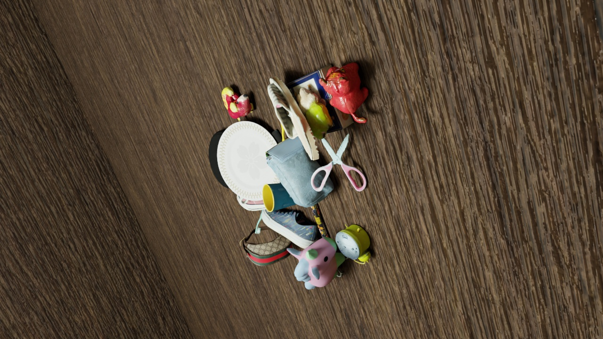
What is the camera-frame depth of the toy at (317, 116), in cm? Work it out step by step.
Opposite edges: (300, 88), (324, 136)
True span across the line of sight ≈ 12.1 cm
Span in pixels = √((324 - 300)² + (136 - 88)²) = 54 px
Focal length ≈ 430 px
Depth = focal length · true span / span in pixels = 430 · 12.1 / 54 = 96.4 cm
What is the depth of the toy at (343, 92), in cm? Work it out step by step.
Opposite edges: (355, 62), (355, 122)
True span across the line of sight ≈ 12.3 cm
Span in pixels = 122 - 62 = 60 px
Depth = focal length · true span / span in pixels = 430 · 12.3 / 60 = 88.2 cm
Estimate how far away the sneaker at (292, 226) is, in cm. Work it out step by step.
Opposite edges: (263, 209), (313, 242)
True span across the line of sight ≈ 18.3 cm
Span in pixels = √((313 - 263)² + (242 - 209)²) = 60 px
Depth = focal length · true span / span in pixels = 430 · 18.3 / 60 = 131.2 cm
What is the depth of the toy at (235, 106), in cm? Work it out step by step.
Opposite edges: (224, 87), (240, 119)
True span across the line of sight ≈ 10.7 cm
Span in pixels = √((240 - 224)² + (119 - 87)²) = 36 px
Depth = focal length · true span / span in pixels = 430 · 10.7 / 36 = 127.8 cm
